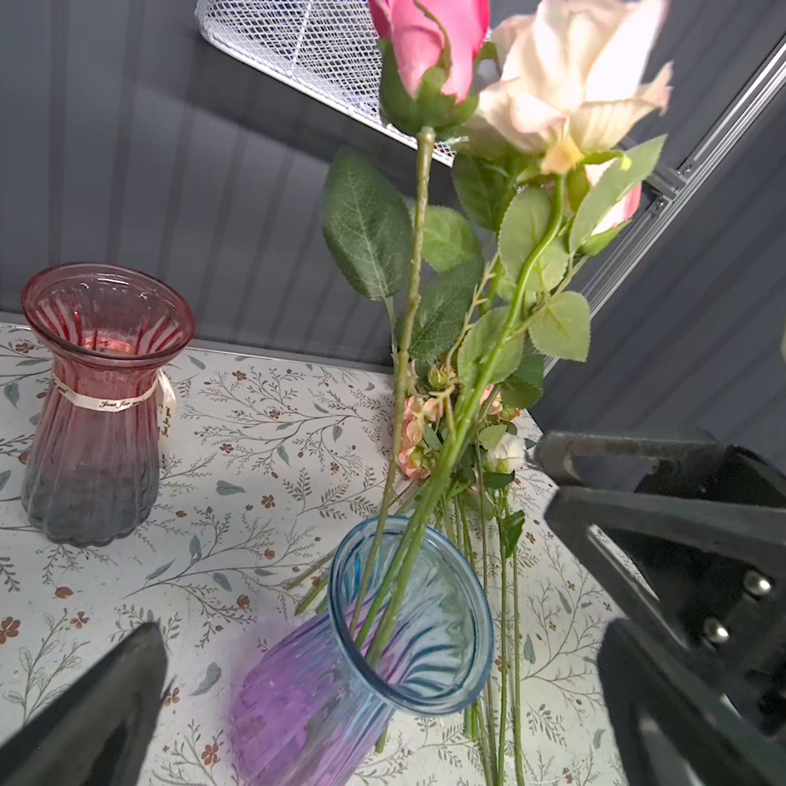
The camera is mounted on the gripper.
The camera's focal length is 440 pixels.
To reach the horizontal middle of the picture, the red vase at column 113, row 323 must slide right.
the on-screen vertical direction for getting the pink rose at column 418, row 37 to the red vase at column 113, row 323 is down
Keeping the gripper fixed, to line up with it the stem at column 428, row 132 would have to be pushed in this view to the left.
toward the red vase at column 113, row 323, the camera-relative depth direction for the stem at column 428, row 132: farther
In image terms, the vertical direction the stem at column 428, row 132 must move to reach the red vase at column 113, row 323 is down.
